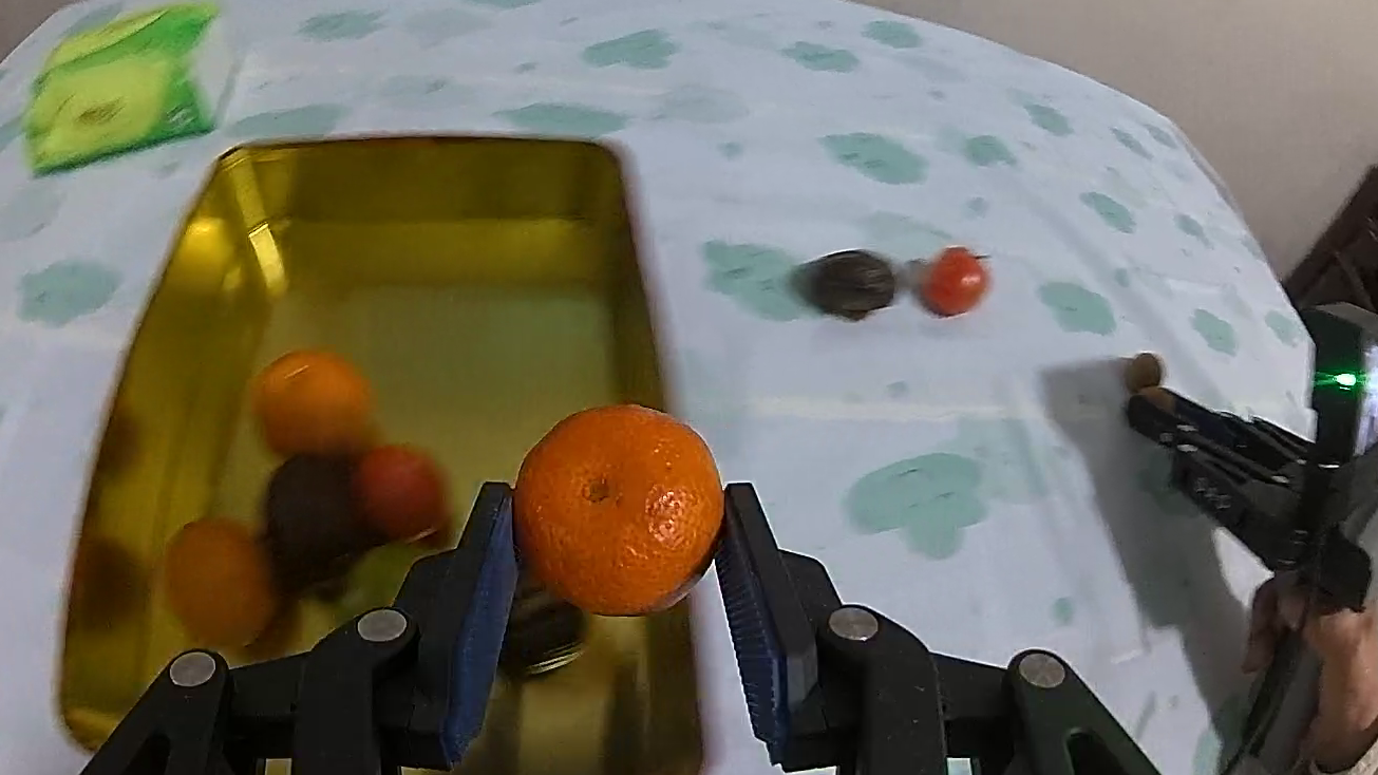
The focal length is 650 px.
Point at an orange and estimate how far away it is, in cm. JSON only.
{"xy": [620, 492], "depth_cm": 10.4}
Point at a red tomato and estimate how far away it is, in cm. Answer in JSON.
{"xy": [954, 282], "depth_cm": 28.1}
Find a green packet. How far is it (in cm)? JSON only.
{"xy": [145, 77], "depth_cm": 26.5}
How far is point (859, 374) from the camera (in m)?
0.267
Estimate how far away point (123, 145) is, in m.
0.283
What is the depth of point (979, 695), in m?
0.065
